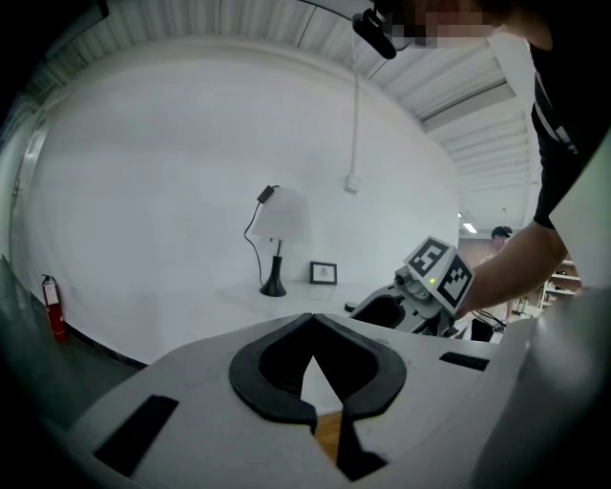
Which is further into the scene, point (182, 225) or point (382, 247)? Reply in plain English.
I think point (382, 247).
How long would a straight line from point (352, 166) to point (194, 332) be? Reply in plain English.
The distance is about 994 millimeters.
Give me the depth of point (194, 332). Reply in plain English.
202 millimeters.
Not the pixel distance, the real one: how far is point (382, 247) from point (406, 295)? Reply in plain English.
Around 794 millimeters.
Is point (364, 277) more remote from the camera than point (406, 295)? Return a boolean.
True
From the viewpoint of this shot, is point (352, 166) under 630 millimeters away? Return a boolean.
False
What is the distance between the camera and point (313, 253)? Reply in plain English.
About 740 millimeters.
